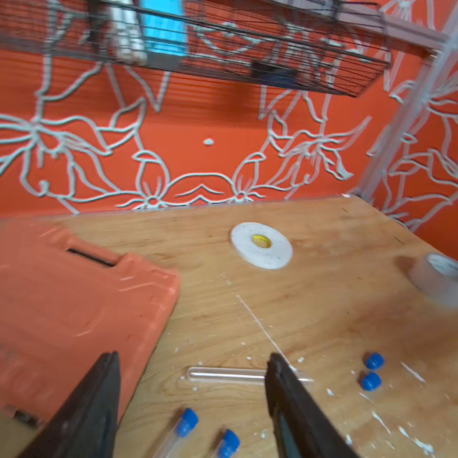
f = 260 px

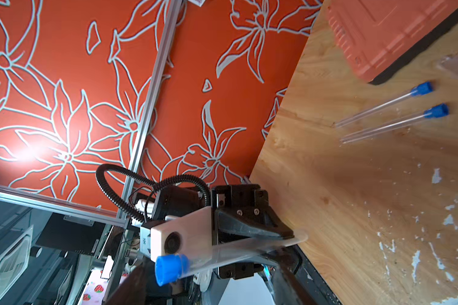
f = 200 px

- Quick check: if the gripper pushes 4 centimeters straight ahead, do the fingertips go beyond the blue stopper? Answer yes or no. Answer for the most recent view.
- yes
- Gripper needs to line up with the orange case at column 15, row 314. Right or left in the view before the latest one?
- left
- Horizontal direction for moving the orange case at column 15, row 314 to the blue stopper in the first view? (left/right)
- right
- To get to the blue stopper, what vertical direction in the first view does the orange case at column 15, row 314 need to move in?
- down
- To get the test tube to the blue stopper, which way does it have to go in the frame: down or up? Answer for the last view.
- down
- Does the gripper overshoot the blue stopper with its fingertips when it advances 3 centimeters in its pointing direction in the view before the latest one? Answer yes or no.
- no
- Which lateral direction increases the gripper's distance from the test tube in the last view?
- left
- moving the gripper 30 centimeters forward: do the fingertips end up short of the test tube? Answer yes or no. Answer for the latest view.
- no
